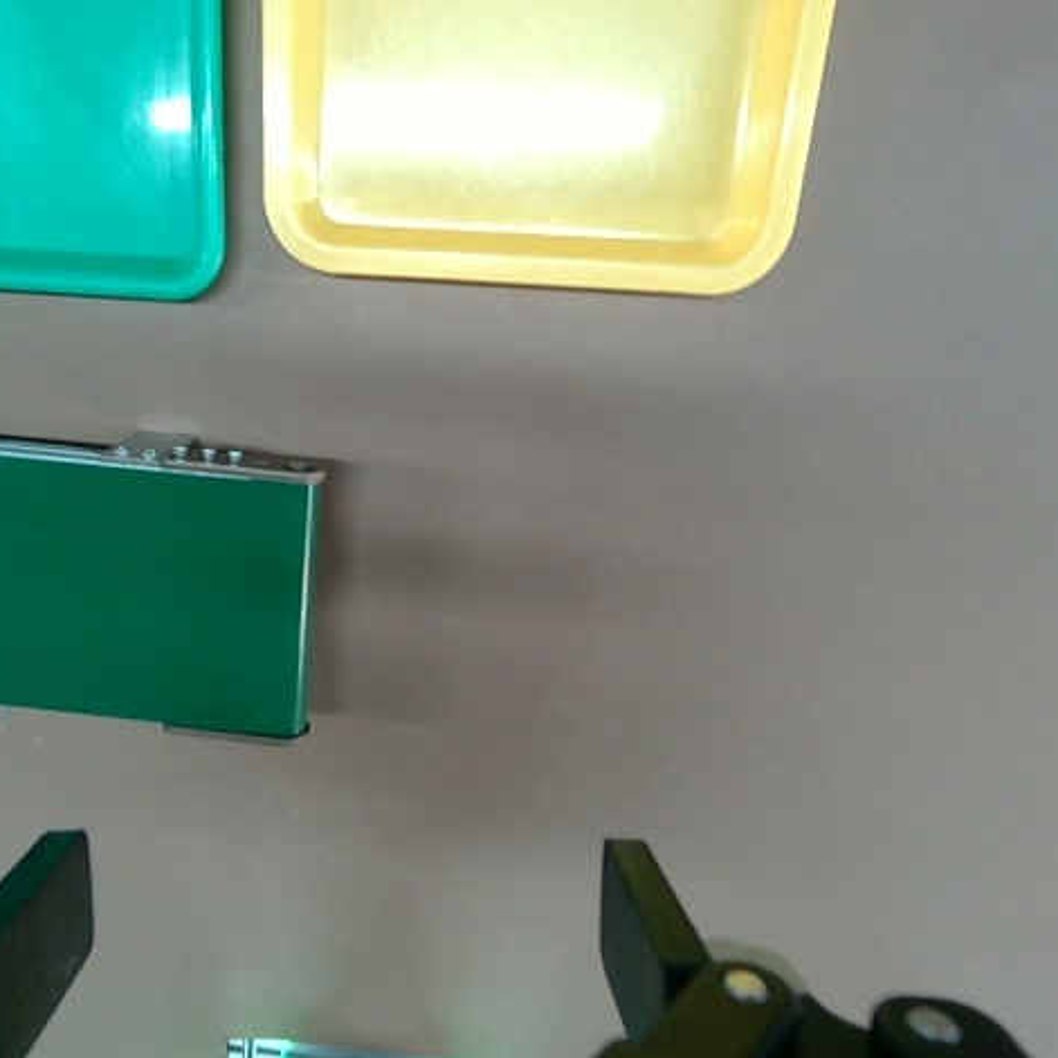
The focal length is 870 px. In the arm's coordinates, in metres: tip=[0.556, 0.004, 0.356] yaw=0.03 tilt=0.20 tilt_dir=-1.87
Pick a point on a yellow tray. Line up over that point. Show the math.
Yellow tray: pixel (573, 144)
Where the gripper would land: (427, 461)
Error right in the picture ~ 0.076 m
Error up in the picture ~ 0.167 m
Picture right, in the arm's axes = (cos(yaw), sin(yaw)) = (cos(0.03), sin(0.03)) = (1.000, 0.030)
Picture up, in the arm's axes = (-sin(yaw), cos(yaw)) = (-0.030, 1.000)
Move = error right * picture right + error up * picture up = 0.076 * (1.000, 0.030) + 0.167 * (-0.030, 1.000) = (0.071, 0.169) m
Target = tip + move = (0.556, 0.004) + (0.071, 0.169) = (0.627, 0.173) m
Distance to move = sqrt(0.071**2 + 0.169**2) = 0.183 m
Lined up already (within 0.02 m)? 0.183 >= 0.02, so no
